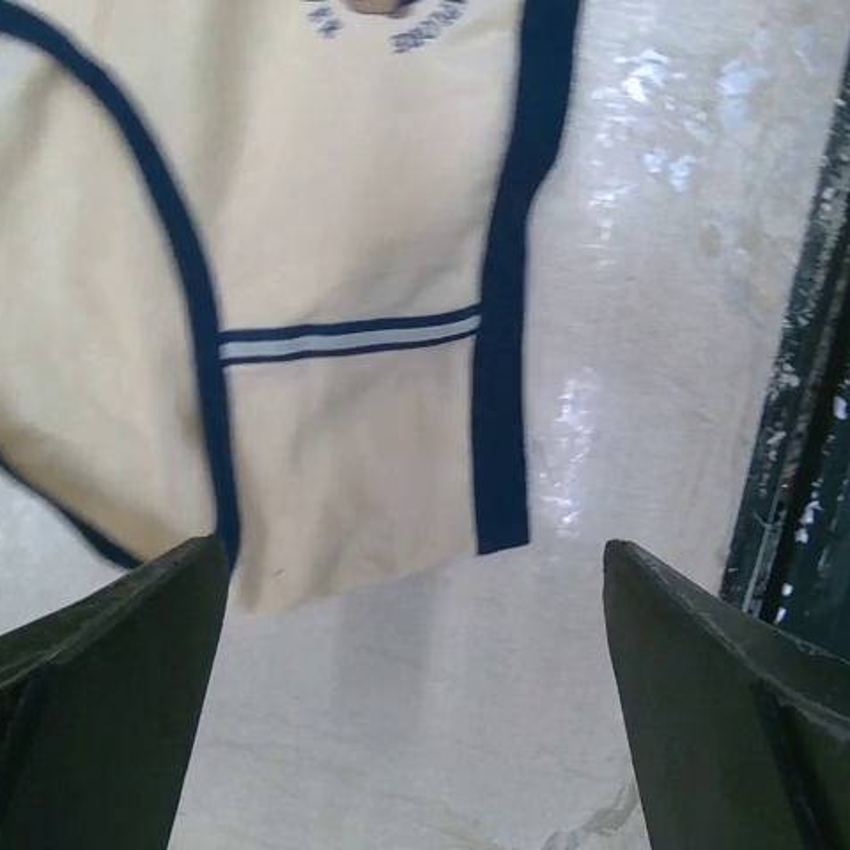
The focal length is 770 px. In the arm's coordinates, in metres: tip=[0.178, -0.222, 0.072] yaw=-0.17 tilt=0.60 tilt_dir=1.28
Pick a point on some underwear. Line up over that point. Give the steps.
Underwear: at (140, 220)
Where the gripper would land: (402, 459)
Error right in the image ≈ -0.064 m
Error up in the image ≈ 0.063 m
Image right, in the arm's axes = (cos(yaw), sin(yaw)) = (cos(-0.17), sin(-0.17)) = (0.986, -0.169)
Image up, in the arm's axes = (-sin(yaw), cos(yaw)) = (0.169, 0.986)
Move = error right · image right + error up · image up = -0.064 · (0.986, -0.169) + 0.063 · (0.169, 0.986) = (-0.052, 0.073) m
Goal = tip + move = (0.178, -0.222) + (-0.052, 0.073) = (0.126, -0.149) m
Length of the move = √((-0.052)² + 0.073²) = 0.090 m
Already lined up (within 0.02 m)? 0.090 ≥ 0.02, so no
